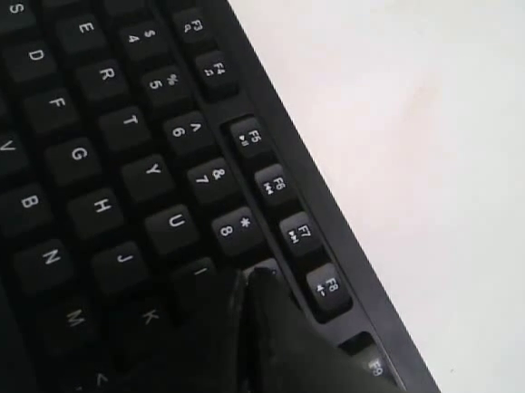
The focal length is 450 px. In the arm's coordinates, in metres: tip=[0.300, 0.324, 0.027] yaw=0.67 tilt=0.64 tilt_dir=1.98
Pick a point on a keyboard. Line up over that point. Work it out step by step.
Keyboard: pixel (125, 167)
Spot straight below the gripper: (229, 323)
Error right in the image ≈ -0.036 m
Error up in the image ≈ 0.049 m
Image right, in the arm's axes = (cos(yaw), sin(yaw)) = (cos(0.67), sin(0.67)) = (0.784, 0.621)
Image up, in the arm's axes = (-sin(yaw), cos(yaw)) = (-0.621, 0.784)
Move = error right × image right + error up × image up = -0.036 × (0.784, 0.621) + 0.049 × (-0.621, 0.784) = (-0.059, 0.016) m
New position = tip + move = (0.300, 0.324) + (-0.059, 0.016) = (0.241, 0.340) m
Distance to move = √((-0.059)² + 0.016²) = 0.061 m
Already lined up (within 0.02 m)? 0.061 ≥ 0.02, so no
